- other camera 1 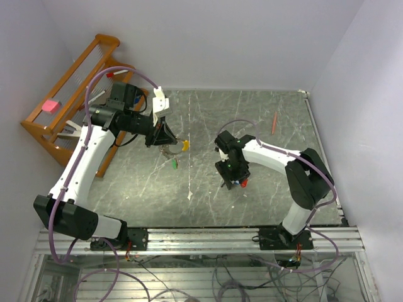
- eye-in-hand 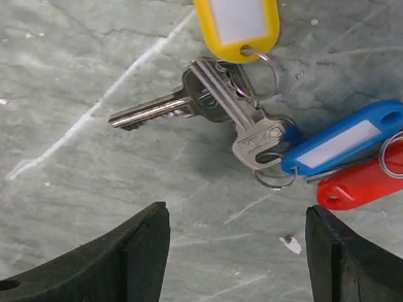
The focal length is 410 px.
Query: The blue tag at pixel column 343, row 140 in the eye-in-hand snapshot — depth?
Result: 13.5 cm
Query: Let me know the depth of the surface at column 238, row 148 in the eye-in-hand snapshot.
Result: 15.1 cm
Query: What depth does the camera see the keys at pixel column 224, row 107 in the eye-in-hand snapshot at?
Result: 13.7 cm
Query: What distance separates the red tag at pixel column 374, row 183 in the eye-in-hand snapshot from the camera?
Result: 15.1 cm
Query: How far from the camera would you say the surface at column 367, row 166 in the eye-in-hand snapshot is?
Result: 14.6 cm
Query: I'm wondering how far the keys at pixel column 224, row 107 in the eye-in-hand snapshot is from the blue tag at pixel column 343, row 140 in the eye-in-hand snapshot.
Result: 4.2 cm
